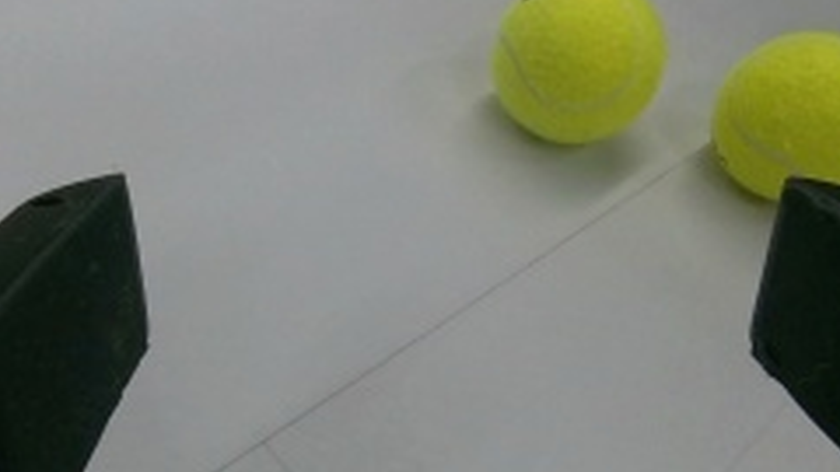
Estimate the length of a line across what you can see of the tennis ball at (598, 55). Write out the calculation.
Physical span ≈ 6.2 cm
Edge pixels: (495, 55), (663, 55)
Span in pixels = 663 − 495 = 168 px
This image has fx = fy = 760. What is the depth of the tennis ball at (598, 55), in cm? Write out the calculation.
Depth = focal length × physical span ÷ span in pixels = 760 × 6.2 ÷ 168 = 28.0 cm
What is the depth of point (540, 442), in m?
0.224
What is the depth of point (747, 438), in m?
0.238
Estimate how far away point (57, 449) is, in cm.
7.9
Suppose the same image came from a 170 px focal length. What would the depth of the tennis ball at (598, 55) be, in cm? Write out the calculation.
Depth = focal length × physical span ÷ span in pixels = 170 × 6.2 ÷ 168 = 6.3 cm
